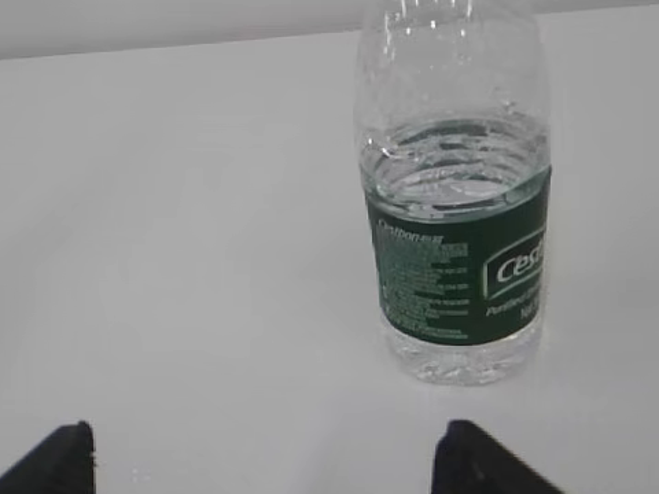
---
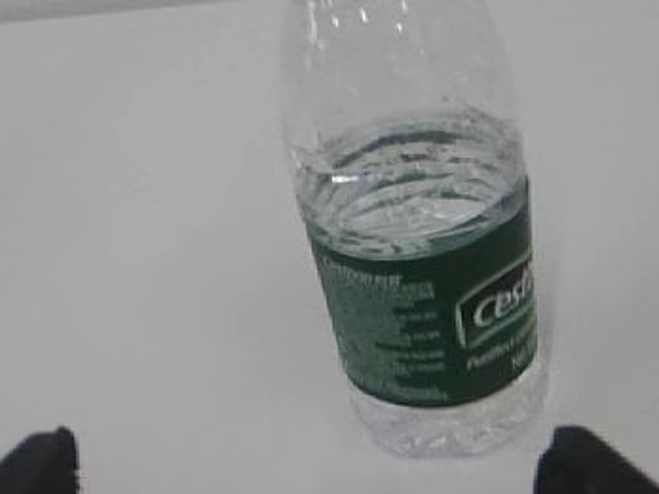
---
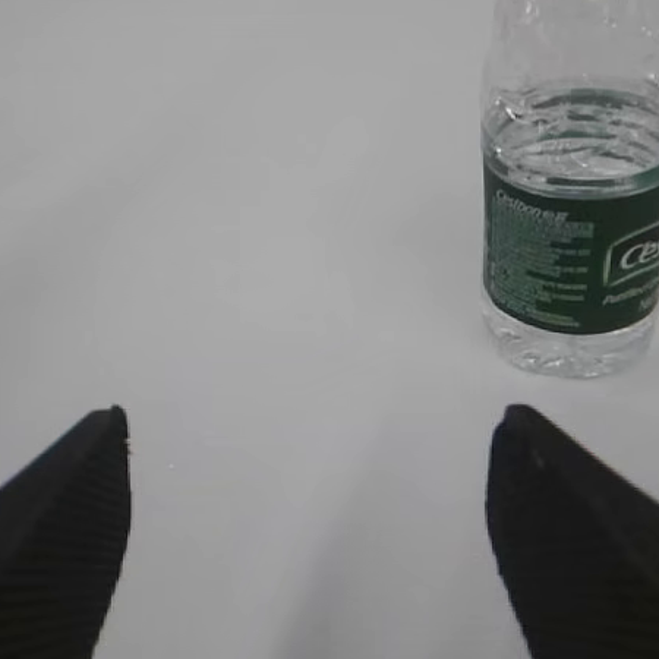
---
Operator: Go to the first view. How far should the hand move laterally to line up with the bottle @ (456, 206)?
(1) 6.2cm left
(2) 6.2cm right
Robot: 2
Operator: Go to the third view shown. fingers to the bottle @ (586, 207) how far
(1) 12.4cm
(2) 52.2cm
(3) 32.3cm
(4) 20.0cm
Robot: 1
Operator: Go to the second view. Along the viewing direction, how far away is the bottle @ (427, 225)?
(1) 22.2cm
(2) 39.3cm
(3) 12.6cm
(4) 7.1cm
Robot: 1
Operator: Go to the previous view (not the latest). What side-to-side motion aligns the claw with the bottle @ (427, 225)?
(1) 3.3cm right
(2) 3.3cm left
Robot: 1
